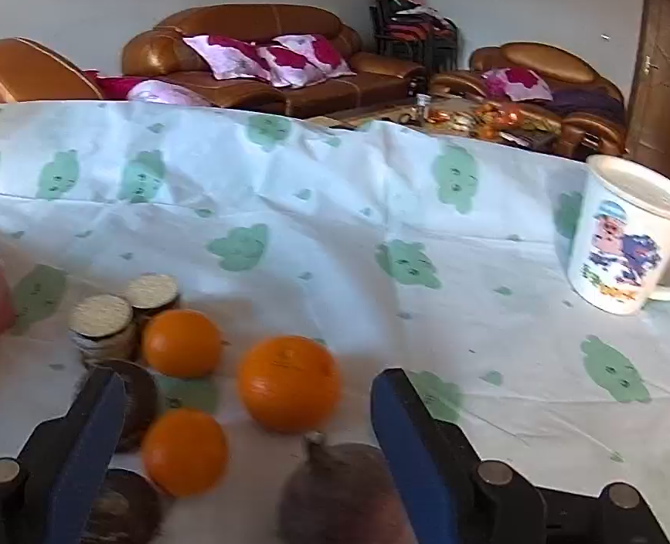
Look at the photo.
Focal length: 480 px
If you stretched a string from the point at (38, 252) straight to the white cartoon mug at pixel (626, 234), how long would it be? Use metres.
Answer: 0.430 m or so.
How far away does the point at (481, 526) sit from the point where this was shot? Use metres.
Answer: Maybe 0.068 m.
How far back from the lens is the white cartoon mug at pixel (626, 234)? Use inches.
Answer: Maybe 11.5 in.
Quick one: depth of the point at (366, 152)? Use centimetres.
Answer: About 40.9 cm from the camera.
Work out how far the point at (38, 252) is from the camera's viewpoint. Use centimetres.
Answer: I'd estimate 30.3 cm.
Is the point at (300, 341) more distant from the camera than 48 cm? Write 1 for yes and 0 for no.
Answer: 0
